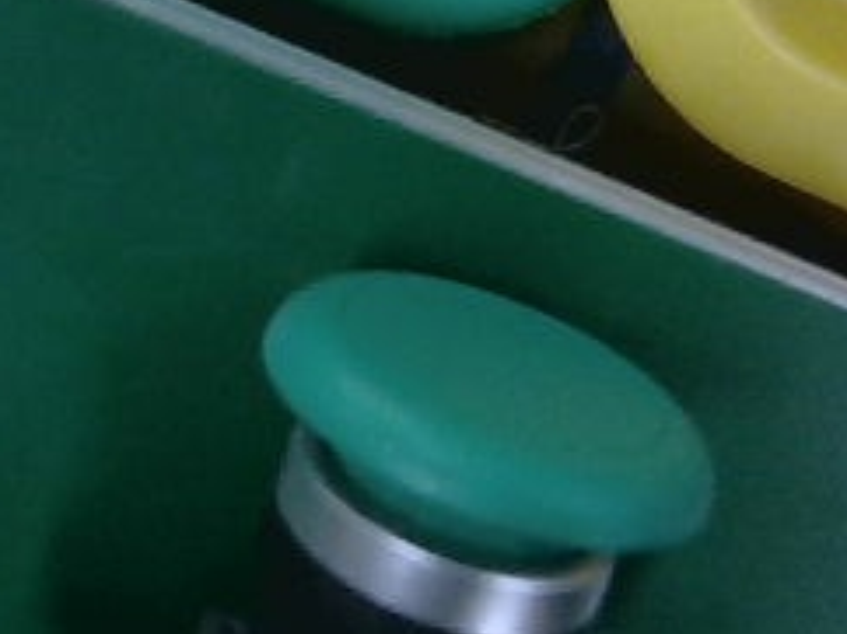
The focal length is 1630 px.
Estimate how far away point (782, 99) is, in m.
0.191
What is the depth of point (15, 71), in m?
0.150
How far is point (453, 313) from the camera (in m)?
0.149
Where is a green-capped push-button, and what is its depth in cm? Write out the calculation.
Position in the image: (502, 439)
Endpoints: (267, 342), (705, 517)
Apparent size = sqrt((705 - 267)**2 + (517 - 342)**2) = 472 px
Actual size ~ 4.0 cm
Distance from the camera = focal length * actual size / apparent size = 1630 * 4.0 / 472 = 13.8 cm
